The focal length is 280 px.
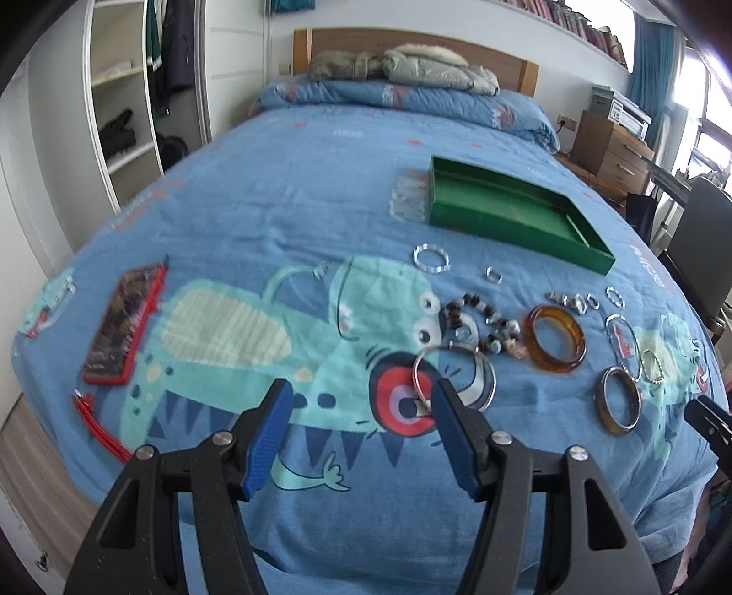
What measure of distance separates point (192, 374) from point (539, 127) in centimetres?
165.5

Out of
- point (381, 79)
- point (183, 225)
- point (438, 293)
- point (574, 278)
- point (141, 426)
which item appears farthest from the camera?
point (381, 79)

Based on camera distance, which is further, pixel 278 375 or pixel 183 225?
pixel 183 225

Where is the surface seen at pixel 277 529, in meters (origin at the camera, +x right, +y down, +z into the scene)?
(-0.056, 0.146, 0.137)

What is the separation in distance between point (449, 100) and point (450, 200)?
1064 millimetres

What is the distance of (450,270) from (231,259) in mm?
240

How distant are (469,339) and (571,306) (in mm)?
149

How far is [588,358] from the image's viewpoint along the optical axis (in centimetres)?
21.7

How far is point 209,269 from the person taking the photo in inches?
10.93

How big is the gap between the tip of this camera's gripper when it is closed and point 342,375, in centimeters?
8.4

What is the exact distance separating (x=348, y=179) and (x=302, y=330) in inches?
11.62

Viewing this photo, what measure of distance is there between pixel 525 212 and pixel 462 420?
0.45 m

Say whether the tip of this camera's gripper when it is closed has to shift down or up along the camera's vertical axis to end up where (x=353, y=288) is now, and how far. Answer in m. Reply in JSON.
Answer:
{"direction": "up", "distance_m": 0.053}

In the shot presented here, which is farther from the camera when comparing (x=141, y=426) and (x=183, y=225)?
(x=183, y=225)

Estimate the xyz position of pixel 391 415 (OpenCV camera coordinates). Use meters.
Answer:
(0.021, 0.077, 0.193)

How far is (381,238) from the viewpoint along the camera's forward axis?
1.026 ft

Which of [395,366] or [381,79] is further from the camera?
[381,79]

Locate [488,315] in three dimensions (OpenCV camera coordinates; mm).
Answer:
(121, 7, 251)

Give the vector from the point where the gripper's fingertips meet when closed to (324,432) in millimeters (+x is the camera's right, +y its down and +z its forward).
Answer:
(-26, 51, 50)

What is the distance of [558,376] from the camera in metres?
0.21

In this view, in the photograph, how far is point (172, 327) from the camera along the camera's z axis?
0.23 m

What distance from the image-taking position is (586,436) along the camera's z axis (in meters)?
0.17

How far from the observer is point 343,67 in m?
0.96

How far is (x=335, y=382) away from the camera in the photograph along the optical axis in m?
0.21

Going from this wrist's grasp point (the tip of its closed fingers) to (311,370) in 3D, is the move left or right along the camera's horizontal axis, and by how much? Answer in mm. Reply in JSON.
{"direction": "left", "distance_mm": 39}

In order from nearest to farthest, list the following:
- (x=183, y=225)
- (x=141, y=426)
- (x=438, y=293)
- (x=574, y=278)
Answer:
(x=141, y=426)
(x=438, y=293)
(x=574, y=278)
(x=183, y=225)

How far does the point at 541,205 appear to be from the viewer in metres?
0.44
